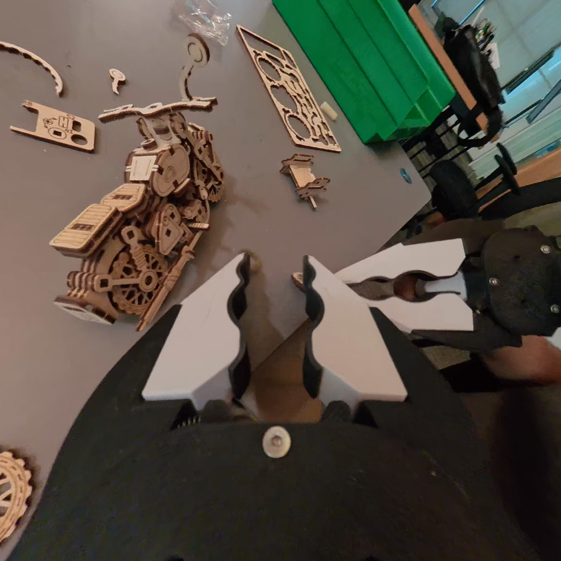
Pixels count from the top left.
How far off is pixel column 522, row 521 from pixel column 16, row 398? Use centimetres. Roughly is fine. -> Around 27 centimetres, point to point.
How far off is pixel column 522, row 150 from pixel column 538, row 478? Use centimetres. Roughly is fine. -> Around 694 centimetres, point to point.
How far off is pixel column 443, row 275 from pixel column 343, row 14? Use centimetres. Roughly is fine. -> Around 38 centimetres, point to point.
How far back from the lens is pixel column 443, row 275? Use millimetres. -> Roughly 161 millimetres from the viewpoint.
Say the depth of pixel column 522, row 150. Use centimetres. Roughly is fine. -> 463 centimetres or so.
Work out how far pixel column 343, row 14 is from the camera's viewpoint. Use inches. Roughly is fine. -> 12 inches.
